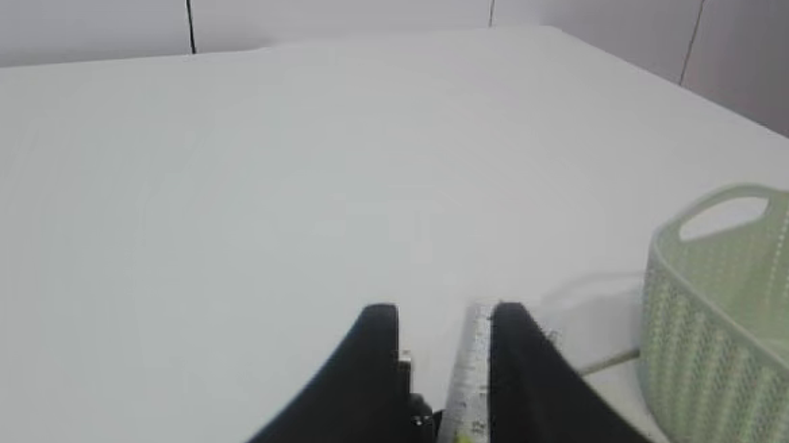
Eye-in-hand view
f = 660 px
In its own camera frame, must the tool tip rise or drop to point straight at the ruler at (474, 395)?
down
Does the TCP fall short of the ruler at (474, 395) after 3 cm along its heading? Return a boolean.
true
